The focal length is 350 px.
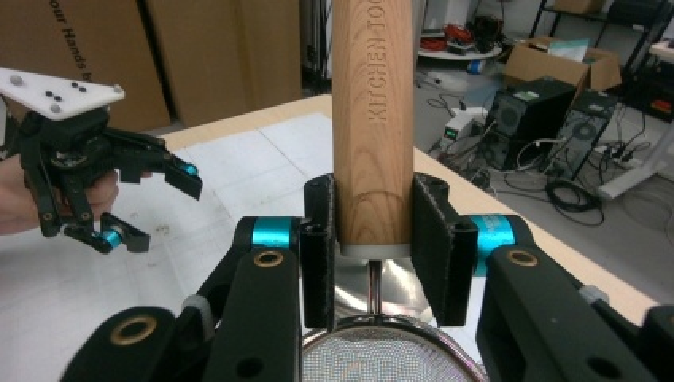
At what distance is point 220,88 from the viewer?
186.7 cm

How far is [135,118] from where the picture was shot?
1812 millimetres

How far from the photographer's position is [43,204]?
0.250m

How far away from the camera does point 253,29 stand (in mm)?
1806

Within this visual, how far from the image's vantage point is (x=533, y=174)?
5.582 ft

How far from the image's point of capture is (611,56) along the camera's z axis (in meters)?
2.250

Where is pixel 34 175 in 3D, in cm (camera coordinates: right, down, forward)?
(-22.6, -1.1, 25.7)

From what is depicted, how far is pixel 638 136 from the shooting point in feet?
6.595

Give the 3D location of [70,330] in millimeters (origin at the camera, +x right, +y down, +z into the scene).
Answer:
(-249, 131, 321)

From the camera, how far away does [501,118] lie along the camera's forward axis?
5.244 feet

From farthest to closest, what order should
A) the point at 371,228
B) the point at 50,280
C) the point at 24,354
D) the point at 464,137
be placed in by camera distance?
1. the point at 464,137
2. the point at 50,280
3. the point at 24,354
4. the point at 371,228

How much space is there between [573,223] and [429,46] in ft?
6.193

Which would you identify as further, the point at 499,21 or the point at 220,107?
the point at 499,21

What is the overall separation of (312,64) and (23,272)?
2.147 meters

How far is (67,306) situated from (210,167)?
0.251 m

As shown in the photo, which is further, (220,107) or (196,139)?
(220,107)

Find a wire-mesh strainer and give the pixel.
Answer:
[374, 120]

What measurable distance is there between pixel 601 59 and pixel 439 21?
122.5 centimetres
